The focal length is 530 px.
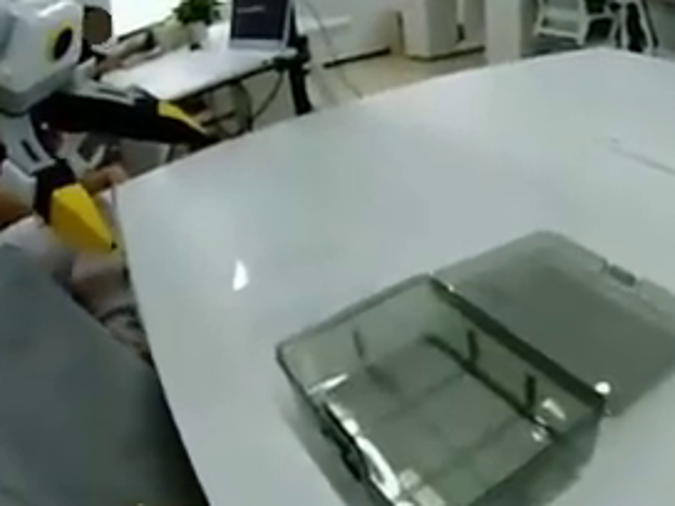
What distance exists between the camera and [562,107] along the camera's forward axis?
0.766m

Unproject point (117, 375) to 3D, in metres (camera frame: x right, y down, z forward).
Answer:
(-0.175, 0.087, 0.373)

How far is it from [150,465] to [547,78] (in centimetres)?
95.0

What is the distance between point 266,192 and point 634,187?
17.21 inches

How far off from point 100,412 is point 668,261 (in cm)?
45.8

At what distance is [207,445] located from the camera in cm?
32.7

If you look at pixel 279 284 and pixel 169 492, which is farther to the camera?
pixel 279 284

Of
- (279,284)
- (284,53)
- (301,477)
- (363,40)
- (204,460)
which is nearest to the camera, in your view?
(301,477)

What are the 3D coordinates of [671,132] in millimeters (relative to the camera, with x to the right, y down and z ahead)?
(456, -182, 617)

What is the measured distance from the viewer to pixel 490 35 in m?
3.813

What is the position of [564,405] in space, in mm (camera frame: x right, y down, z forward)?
(120, 84, 257)

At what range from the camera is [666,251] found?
1.275 ft

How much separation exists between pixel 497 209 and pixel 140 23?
454.6 cm

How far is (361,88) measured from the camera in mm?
4078

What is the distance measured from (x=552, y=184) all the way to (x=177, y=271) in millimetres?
411

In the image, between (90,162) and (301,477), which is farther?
(90,162)

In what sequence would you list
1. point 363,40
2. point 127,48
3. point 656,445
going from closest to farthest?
1. point 656,445
2. point 127,48
3. point 363,40

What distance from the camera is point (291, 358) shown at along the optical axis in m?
0.322

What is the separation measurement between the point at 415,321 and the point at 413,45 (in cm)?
479.9

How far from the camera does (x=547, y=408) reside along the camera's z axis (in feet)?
0.889

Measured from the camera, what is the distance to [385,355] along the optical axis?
0.359m

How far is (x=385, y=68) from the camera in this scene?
14.890 ft

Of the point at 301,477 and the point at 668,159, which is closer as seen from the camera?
the point at 301,477
